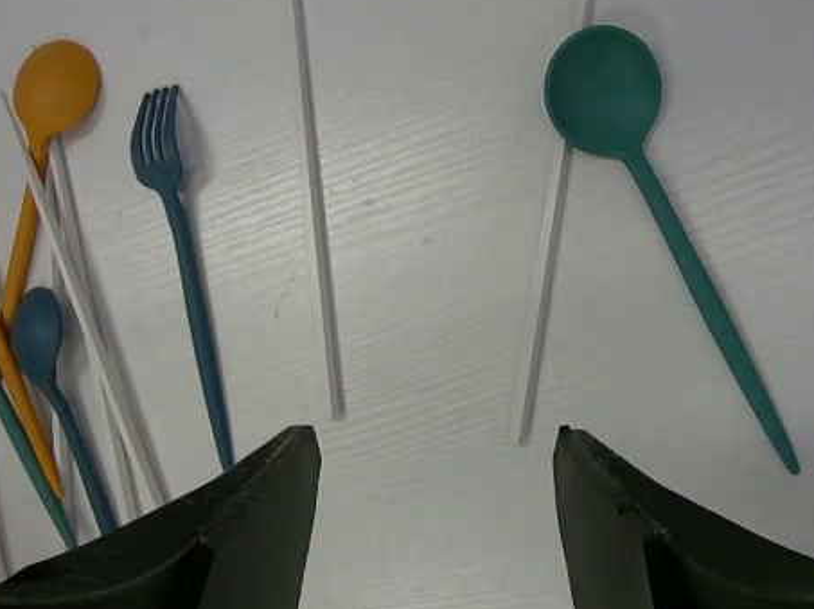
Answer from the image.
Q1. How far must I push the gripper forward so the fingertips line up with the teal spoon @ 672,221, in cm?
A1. 12.0 centimetres

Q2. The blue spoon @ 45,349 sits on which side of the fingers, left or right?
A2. Left

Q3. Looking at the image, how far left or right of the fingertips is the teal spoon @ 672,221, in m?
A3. Right 0.086 metres

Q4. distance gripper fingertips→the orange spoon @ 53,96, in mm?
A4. 277 millimetres

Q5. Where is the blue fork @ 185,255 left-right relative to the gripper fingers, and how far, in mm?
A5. Left 110 millimetres

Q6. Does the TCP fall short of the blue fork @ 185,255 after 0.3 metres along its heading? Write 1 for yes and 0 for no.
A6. 0

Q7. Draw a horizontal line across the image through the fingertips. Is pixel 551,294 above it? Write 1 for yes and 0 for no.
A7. 1

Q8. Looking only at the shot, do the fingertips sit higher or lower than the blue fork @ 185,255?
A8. Lower

